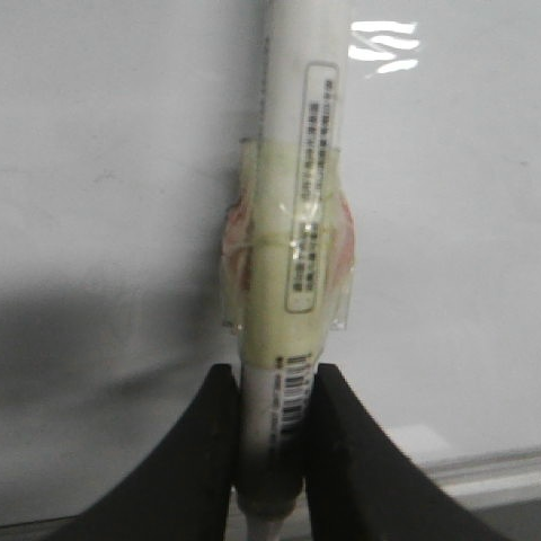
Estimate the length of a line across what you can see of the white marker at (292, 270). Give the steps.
True size ≈ 2.5 cm
Edges: (223, 270), (351, 270)
Size in the image = 351 - 223 = 128 px
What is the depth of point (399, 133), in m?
0.130
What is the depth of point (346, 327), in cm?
15.1
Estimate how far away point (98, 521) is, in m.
0.063
